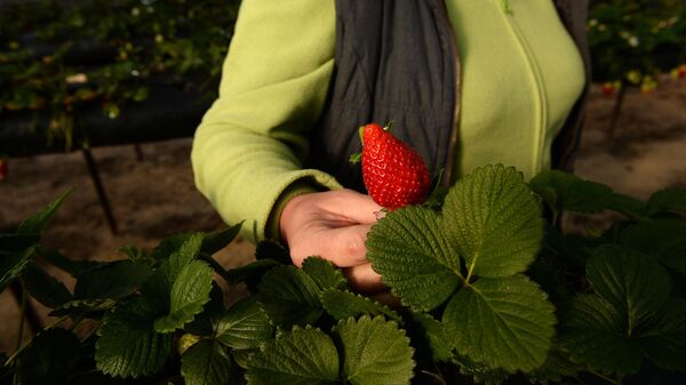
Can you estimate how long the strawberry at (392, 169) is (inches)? Around 2.4 inches long.
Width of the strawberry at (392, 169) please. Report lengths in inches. That'd be about 1.6 inches.
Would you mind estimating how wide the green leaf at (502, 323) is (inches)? The green leaf at (502, 323): about 2.4 inches.
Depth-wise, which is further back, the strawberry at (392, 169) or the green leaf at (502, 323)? Looks like the strawberry.
